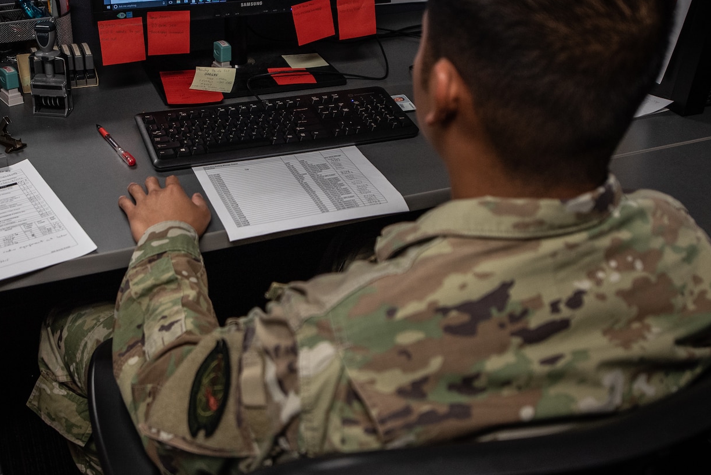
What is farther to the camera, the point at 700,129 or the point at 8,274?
the point at 700,129

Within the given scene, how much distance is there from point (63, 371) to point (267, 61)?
0.74 metres

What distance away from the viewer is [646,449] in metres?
0.56

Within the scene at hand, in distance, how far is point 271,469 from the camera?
591mm

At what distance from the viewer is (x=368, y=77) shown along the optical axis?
1549 mm

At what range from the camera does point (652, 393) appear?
0.69m

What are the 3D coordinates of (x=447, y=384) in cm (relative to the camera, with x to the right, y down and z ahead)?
(8, 12, 64)

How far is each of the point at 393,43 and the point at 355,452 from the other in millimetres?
1285

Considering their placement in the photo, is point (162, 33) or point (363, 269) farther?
point (162, 33)

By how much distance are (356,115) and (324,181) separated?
208mm

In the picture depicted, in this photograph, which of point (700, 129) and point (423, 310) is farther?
point (700, 129)

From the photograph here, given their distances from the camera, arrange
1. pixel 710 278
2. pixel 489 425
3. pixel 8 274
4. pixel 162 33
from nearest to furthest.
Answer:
pixel 489 425, pixel 710 278, pixel 8 274, pixel 162 33

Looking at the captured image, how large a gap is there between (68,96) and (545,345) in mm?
1000

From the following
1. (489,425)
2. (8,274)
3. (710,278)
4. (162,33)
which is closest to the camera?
(489,425)

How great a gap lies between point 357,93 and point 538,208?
2.58ft

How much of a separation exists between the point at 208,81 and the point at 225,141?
0.79ft

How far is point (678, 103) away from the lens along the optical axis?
1532 millimetres

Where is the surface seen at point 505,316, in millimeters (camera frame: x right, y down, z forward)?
(126, 66, 645)

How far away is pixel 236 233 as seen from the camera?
3.46ft

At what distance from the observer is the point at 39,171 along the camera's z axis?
3.77 feet

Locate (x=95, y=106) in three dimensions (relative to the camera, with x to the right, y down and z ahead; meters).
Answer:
(-0.48, -0.24, 1.36)

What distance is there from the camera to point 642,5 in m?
0.67

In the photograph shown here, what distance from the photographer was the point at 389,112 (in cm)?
136
